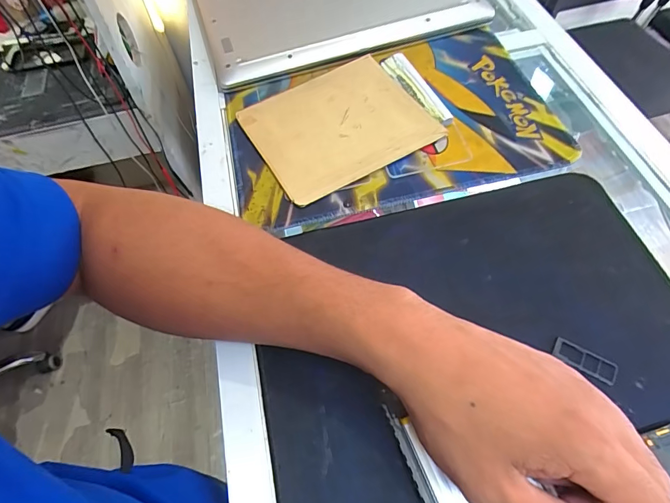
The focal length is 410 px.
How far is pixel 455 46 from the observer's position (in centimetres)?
45.3

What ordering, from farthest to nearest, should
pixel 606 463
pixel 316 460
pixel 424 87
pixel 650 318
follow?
pixel 424 87, pixel 650 318, pixel 316 460, pixel 606 463

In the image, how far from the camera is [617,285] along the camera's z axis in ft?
0.958

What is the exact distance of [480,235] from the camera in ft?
1.051

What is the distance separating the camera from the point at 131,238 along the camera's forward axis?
0.845 ft

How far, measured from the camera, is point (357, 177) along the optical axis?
35.3cm

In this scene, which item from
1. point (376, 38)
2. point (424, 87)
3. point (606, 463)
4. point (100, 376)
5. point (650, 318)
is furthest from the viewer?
point (100, 376)

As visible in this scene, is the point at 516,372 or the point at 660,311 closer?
the point at 516,372

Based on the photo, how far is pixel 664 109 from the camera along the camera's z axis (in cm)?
132.9

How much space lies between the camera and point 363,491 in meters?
0.235

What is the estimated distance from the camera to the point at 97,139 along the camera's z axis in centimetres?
91.1

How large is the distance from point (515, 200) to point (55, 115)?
970 mm

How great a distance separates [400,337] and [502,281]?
125 millimetres

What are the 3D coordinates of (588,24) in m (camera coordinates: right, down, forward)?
(0.948, -0.850, 1.521)

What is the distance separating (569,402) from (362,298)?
111mm

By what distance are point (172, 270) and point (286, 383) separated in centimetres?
10.4

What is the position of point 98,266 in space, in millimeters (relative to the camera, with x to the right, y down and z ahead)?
(-149, 10, 256)

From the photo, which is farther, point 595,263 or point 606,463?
point 595,263

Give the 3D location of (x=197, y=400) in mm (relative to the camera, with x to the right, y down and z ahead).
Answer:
(-428, 463, 1268)

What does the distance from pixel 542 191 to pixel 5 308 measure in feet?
1.268

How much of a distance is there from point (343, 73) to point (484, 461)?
0.379m

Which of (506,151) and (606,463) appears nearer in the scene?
(606,463)

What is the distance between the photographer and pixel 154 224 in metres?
0.264
